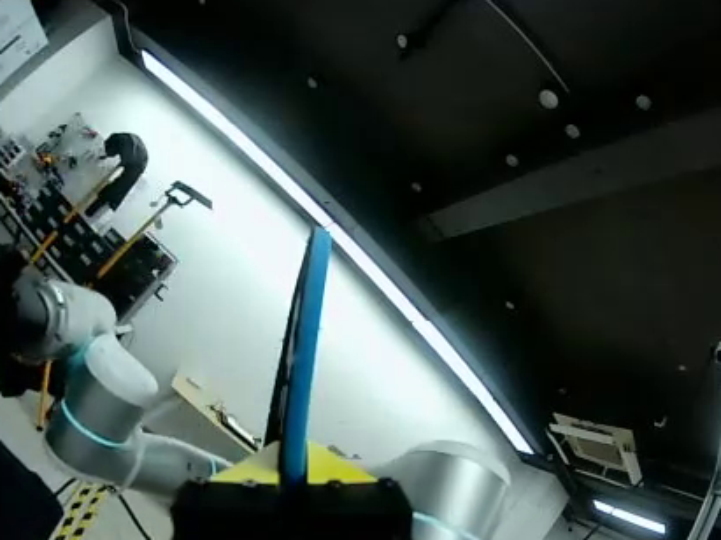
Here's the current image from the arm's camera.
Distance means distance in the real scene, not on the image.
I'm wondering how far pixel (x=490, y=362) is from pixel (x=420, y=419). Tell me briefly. The distance from pixel (x=420, y=419) to pixel (x=490, y=362) is 94 cm.
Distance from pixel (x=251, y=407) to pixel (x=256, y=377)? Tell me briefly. The Euclidean distance from pixel (x=256, y=377) to pixel (x=251, y=407) measures 27 cm.
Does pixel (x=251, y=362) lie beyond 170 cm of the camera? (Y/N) Y
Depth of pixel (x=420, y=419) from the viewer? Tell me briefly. The range from the camera to pixel (x=420, y=419) is 355 cm.
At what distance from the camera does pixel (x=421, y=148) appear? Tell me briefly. The distance from the camera to pixel (x=421, y=148) is 285 cm.
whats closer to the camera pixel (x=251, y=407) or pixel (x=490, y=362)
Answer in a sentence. Of pixel (x=251, y=407) and pixel (x=490, y=362), the camera is closer to pixel (x=251, y=407).
